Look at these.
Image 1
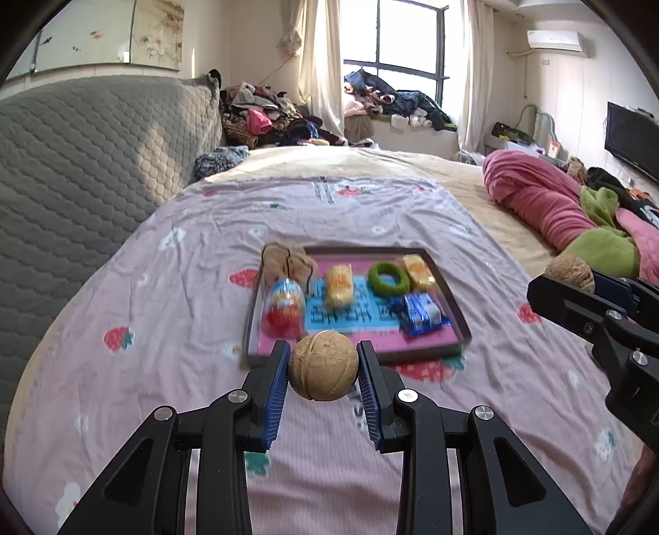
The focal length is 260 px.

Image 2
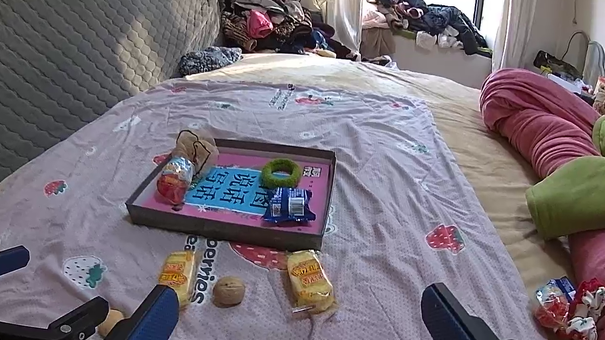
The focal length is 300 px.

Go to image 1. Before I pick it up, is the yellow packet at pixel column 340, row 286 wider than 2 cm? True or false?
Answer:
True.
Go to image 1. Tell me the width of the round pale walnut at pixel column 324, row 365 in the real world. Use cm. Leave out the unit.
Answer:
3.0
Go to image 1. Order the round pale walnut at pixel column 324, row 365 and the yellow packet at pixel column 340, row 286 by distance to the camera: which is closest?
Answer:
round pale walnut
